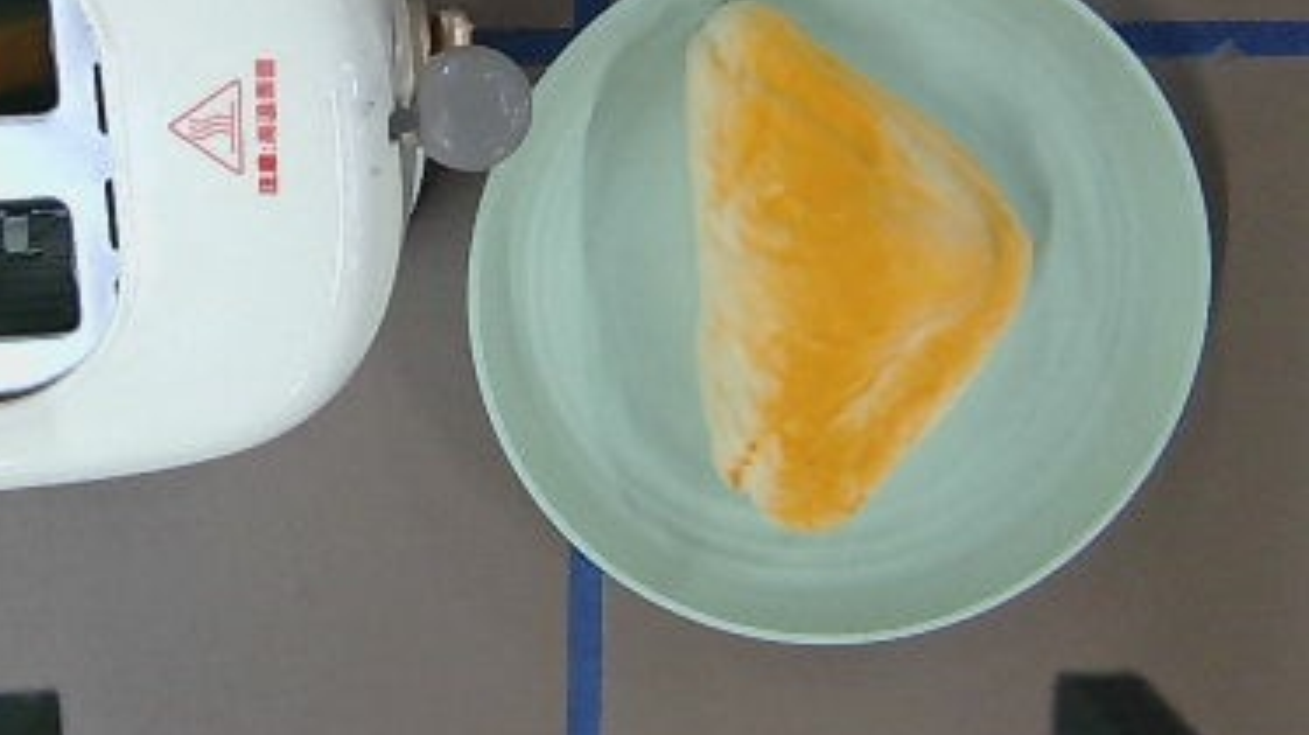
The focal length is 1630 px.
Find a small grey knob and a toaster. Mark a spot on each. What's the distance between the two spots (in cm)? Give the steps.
Small grey knob: at (470, 103), depth: about 30.9 cm
Toaster: at (113, 271), depth: about 29.8 cm
Offset across the image: about 7.3 cm
Depth offset = 30.9 - 29.8 = 1.1 cm
Total distance = sqrt(offset across the image^2 + depth offset^2) = sqrt(7.3^2 + 1.1^2) = 7.4 cm
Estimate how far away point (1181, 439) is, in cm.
45.9
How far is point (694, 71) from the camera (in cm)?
42.1
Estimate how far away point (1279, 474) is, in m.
0.460
